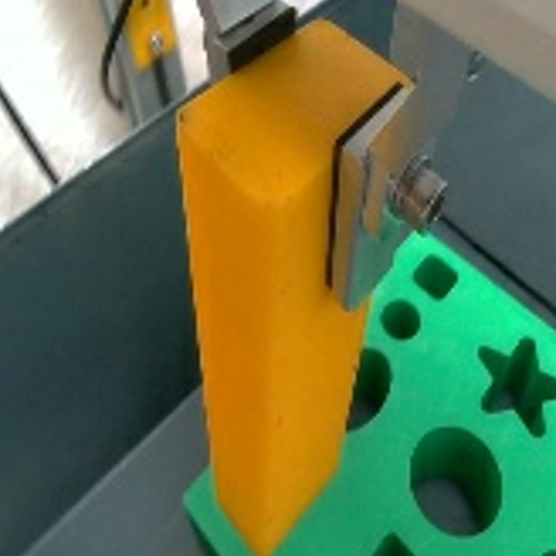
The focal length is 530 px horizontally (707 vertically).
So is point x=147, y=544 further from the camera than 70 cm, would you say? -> Nope.
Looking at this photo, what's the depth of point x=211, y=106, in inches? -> About 4.9 in.
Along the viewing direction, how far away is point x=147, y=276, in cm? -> About 35.2 cm.
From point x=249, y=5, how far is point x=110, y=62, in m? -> About 0.259 m.
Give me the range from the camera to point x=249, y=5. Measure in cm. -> About 13.2 cm.
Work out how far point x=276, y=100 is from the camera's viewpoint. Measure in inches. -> About 4.9 in.
